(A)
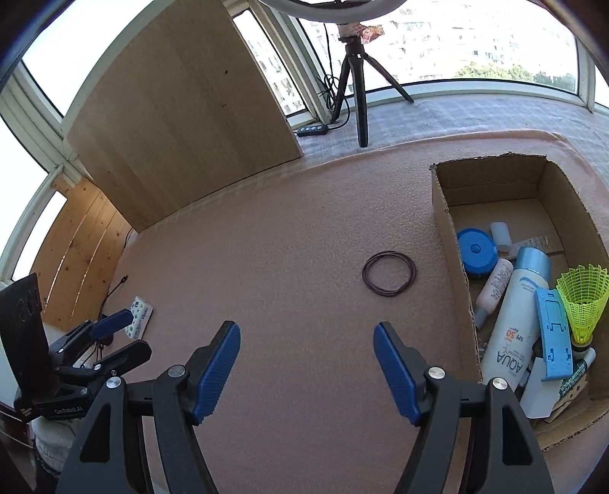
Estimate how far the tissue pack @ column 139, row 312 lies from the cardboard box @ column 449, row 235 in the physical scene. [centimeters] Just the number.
45.3
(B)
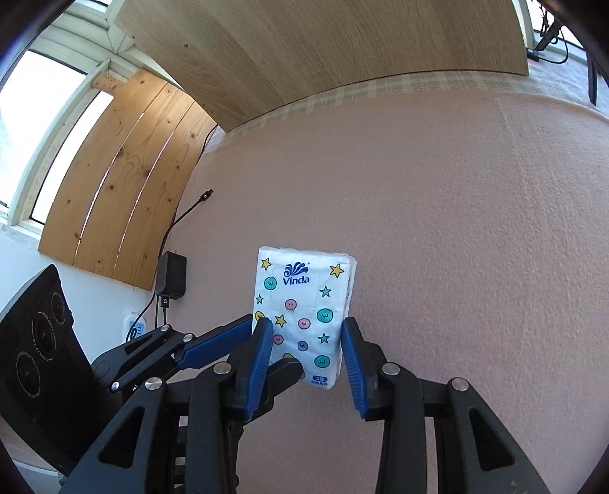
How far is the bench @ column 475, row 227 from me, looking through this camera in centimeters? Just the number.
13.7
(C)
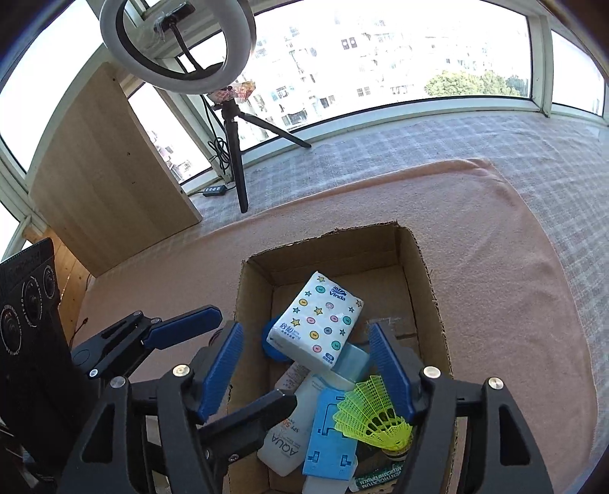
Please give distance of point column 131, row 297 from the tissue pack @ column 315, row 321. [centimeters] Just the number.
44.7
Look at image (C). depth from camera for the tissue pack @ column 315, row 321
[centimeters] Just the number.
18.1
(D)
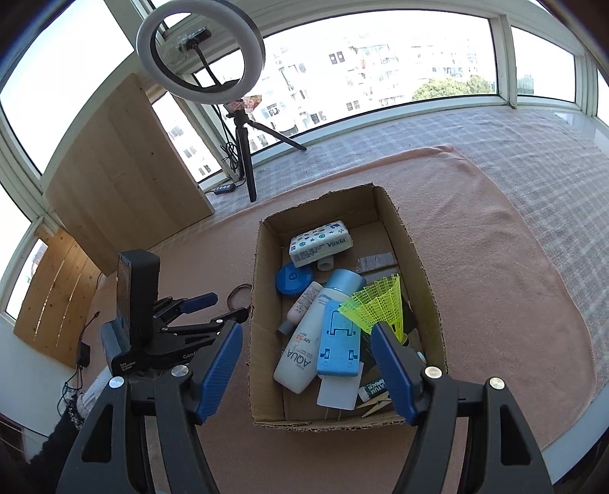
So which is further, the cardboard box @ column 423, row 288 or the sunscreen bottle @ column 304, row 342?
sunscreen bottle
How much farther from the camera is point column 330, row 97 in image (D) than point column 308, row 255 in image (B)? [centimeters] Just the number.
35.2
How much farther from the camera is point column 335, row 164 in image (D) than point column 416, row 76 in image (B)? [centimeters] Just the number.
24.6
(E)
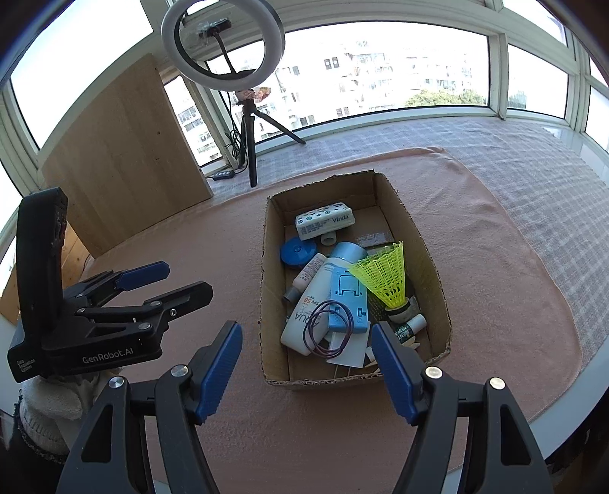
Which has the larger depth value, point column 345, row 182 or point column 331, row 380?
point column 345, row 182
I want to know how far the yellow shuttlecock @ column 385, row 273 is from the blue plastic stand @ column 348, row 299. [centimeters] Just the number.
4.4
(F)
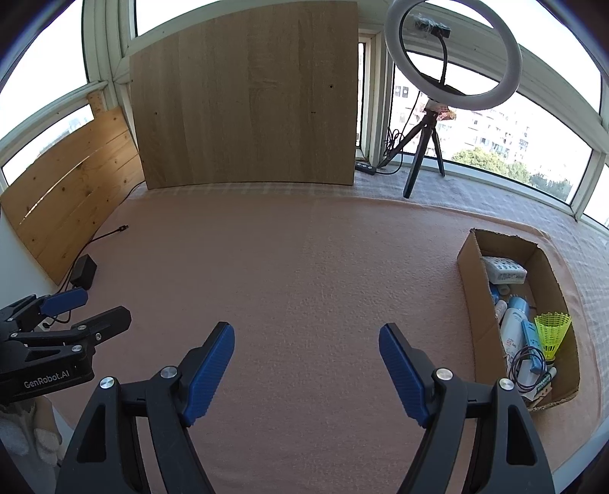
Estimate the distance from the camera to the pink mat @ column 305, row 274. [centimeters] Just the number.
31.5
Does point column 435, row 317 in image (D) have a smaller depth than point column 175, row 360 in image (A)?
yes
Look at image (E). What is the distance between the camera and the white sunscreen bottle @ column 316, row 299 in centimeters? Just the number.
24.4
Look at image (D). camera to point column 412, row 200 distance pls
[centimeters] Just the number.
32.0
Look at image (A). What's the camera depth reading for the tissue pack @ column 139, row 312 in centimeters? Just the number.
33.0
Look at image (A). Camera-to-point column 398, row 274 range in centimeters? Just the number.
22.0
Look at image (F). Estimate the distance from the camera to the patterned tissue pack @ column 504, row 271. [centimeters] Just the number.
23.6
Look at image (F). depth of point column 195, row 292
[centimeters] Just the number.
30.2
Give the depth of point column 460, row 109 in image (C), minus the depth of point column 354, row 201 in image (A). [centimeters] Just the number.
6.5
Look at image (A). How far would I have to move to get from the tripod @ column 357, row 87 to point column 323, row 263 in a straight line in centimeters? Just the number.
28.4
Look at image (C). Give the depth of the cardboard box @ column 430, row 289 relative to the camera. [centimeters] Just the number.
15.5
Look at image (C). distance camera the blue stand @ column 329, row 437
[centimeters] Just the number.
14.1
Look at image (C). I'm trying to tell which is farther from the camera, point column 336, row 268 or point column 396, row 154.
point column 396, row 154
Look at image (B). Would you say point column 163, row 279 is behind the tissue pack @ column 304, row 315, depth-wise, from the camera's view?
yes
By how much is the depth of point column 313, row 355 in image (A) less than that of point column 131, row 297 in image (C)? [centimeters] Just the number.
19.0
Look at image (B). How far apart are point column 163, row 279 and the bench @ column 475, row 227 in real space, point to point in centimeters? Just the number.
37.3
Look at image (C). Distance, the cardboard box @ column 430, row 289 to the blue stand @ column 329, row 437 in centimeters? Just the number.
13.5
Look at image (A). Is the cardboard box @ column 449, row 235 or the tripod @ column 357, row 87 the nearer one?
cardboard box
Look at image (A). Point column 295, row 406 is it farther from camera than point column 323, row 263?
no
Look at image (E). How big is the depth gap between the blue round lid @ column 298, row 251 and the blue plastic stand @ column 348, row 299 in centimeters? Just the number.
8.4
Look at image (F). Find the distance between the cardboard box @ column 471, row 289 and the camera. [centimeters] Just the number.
25.6
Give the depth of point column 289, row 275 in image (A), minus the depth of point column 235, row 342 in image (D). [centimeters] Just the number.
16.9
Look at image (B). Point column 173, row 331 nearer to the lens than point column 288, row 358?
no
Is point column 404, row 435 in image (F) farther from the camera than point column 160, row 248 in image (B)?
no
